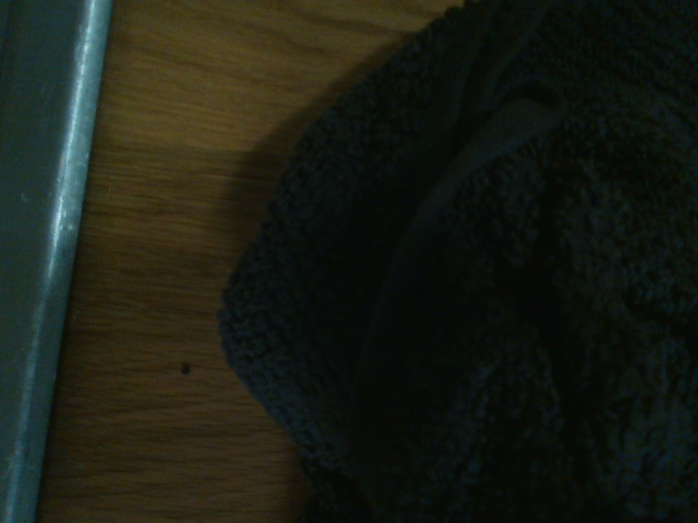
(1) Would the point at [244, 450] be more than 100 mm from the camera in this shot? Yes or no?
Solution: Yes.
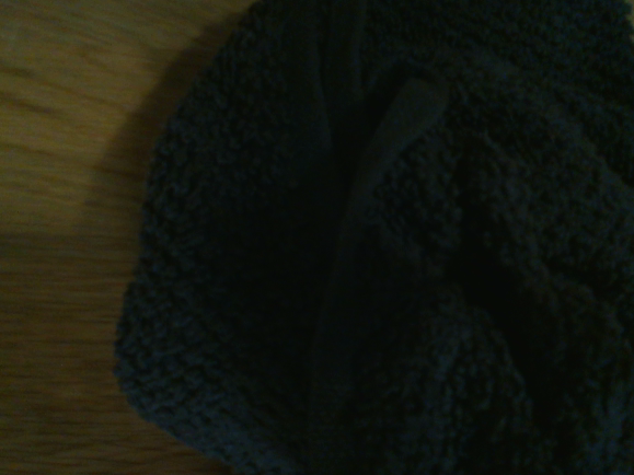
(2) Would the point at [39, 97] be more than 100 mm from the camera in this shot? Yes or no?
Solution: Yes.
